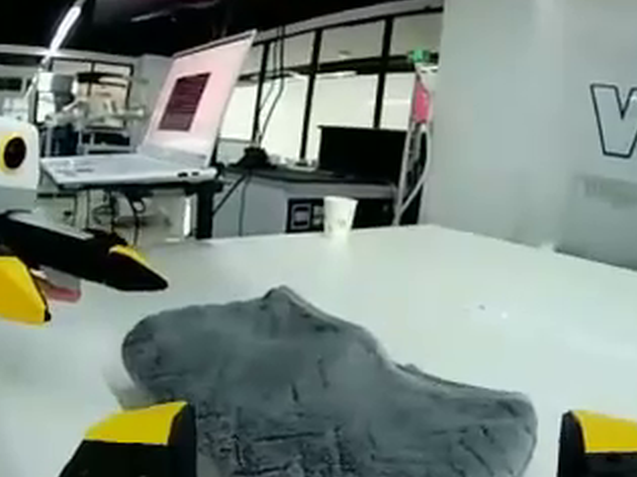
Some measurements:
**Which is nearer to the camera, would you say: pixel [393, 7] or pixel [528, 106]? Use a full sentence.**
Comparing how far pixel [393, 7] and pixel [528, 106] are from the camera, the nearer is pixel [528, 106].

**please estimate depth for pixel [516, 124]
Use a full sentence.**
Pixel [516, 124] lies at roughly 240 centimetres from the camera.

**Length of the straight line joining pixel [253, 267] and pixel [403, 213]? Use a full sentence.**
The direct distance between pixel [253, 267] and pixel [403, 213] works out to 240 centimetres.

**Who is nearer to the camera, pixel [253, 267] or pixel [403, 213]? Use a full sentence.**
Between pixel [253, 267] and pixel [403, 213], the one that comes first in depth is pixel [253, 267].

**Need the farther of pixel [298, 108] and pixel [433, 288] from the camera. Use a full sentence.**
Between pixel [298, 108] and pixel [433, 288], the more distant from the lens is pixel [298, 108].

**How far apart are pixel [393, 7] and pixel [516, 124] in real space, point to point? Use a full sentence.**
The segment joining pixel [393, 7] and pixel [516, 124] has a length of 214 centimetres.

